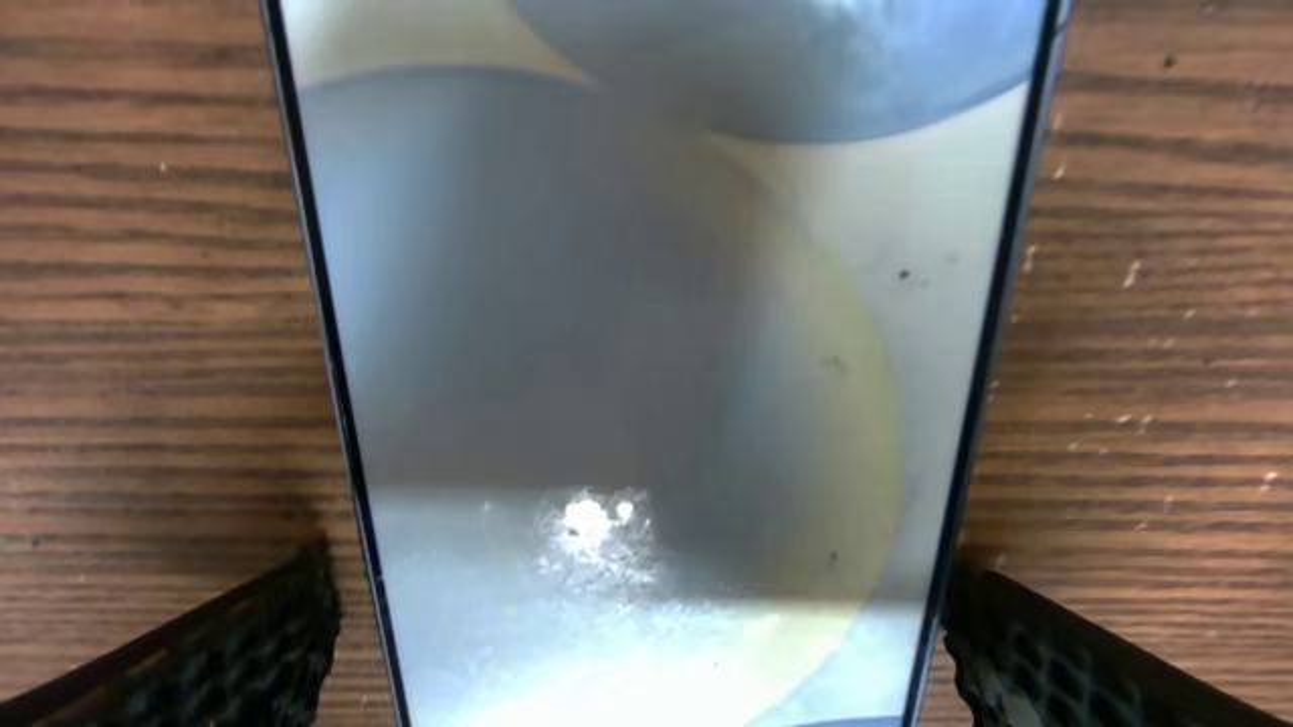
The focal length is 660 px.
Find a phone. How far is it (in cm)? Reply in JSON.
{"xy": [667, 202], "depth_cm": 7.5}
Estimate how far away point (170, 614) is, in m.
0.10
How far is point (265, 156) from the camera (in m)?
0.07
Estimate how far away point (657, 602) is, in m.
0.10
